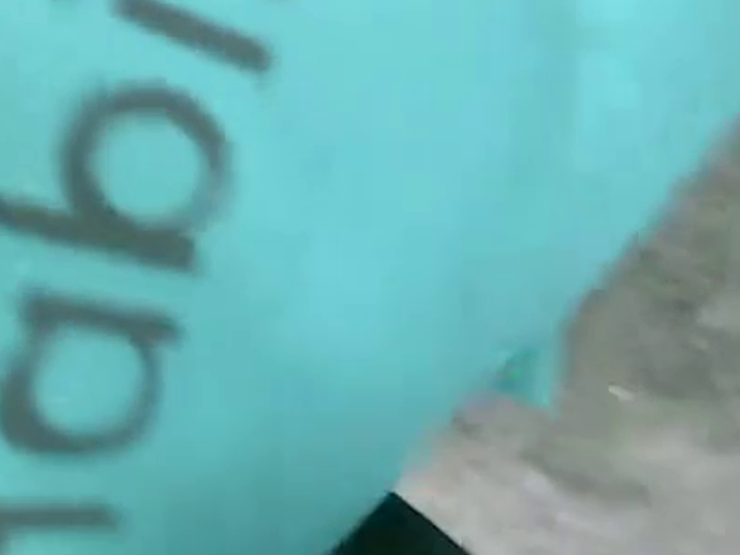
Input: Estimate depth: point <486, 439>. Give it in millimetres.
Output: About 144 millimetres
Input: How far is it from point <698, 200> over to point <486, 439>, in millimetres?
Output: About 52 millimetres
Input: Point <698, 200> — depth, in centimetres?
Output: About 12.3 centimetres
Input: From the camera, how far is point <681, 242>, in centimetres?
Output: About 12.6 centimetres
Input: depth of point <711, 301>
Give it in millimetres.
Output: About 130 millimetres
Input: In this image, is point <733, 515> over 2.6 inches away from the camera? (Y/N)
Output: Y
